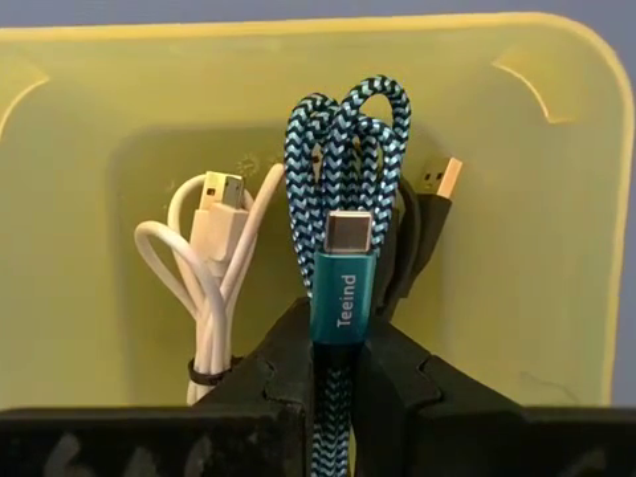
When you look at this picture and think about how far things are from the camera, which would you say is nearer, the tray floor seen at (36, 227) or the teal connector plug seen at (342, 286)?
The teal connector plug is closer.
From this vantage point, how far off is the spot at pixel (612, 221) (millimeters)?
The depth is 173 mm.
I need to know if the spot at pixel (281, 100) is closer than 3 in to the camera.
no
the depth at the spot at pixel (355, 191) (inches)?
Maybe 3.5 in.
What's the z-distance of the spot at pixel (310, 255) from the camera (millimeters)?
It's 88 mm away.
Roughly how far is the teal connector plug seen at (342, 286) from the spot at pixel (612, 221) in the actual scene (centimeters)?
It's about 14.3 cm.
